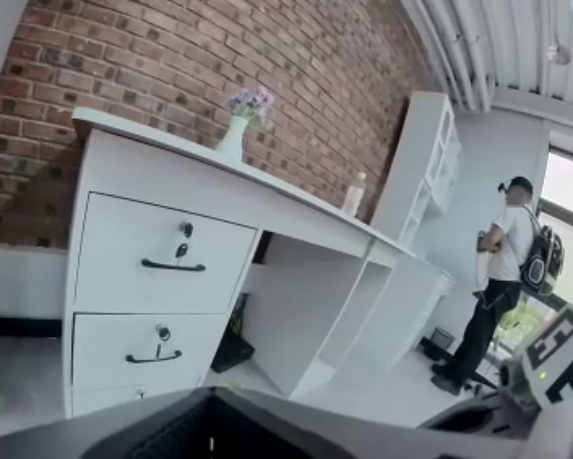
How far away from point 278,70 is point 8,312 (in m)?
1.440

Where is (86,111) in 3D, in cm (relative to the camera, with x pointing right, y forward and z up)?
(-19.1, 19.0, 13.3)

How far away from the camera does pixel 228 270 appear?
45.3cm

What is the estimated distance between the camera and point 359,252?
83.8 centimetres

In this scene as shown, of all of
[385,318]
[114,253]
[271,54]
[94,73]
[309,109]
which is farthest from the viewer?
[385,318]

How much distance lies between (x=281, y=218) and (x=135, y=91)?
65.1cm

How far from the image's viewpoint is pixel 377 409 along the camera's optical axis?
1.093 meters

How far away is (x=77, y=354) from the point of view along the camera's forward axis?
26.9 cm

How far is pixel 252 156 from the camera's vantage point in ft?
3.527

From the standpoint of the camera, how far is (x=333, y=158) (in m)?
1.472

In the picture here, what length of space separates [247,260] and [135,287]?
222 mm

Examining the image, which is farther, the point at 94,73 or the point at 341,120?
the point at 341,120

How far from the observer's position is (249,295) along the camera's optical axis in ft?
3.886

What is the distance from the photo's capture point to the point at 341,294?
88.3 centimetres

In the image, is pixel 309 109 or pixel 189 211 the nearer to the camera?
pixel 189 211

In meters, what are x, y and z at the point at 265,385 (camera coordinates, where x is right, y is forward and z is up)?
(-0.060, 0.922, -0.658)

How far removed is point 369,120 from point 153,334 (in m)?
1.730
